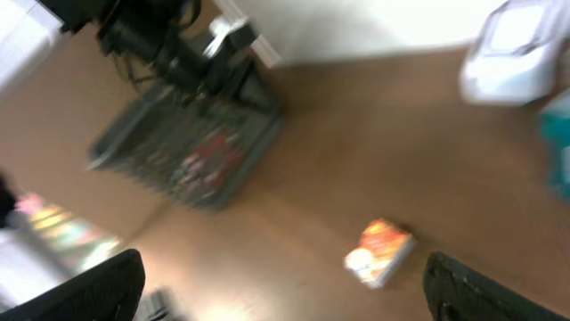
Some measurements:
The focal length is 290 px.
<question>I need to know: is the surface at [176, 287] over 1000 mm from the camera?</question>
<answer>No.</answer>
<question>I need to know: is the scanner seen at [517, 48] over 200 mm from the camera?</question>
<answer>Yes.</answer>
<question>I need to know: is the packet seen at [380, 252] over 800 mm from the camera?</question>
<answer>No.</answer>
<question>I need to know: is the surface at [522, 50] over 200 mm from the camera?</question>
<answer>Yes.</answer>
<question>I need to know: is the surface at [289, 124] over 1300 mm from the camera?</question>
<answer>No.</answer>
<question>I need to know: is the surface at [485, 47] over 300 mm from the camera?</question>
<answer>Yes.</answer>
